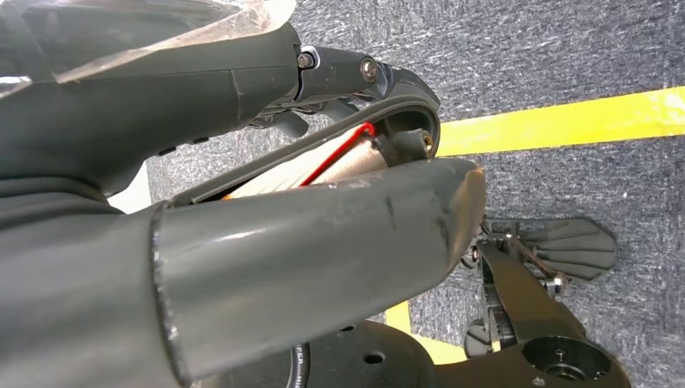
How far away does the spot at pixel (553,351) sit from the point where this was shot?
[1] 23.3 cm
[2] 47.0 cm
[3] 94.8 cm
[1] 23.3 cm
